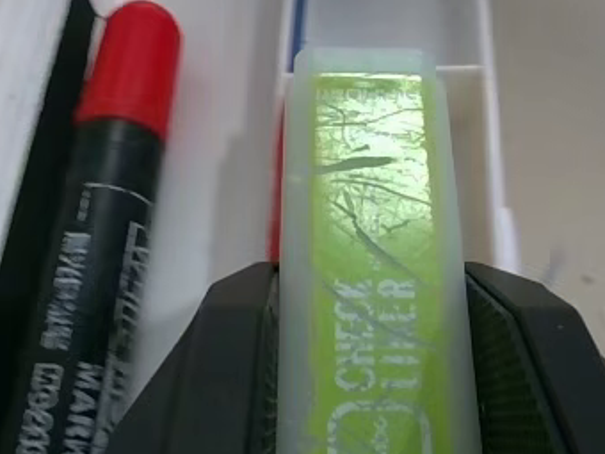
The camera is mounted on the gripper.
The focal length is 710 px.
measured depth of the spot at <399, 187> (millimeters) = 100
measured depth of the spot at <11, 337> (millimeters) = 119
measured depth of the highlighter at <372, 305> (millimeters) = 89
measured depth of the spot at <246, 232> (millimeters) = 131
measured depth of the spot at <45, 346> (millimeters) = 110
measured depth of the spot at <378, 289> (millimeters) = 90
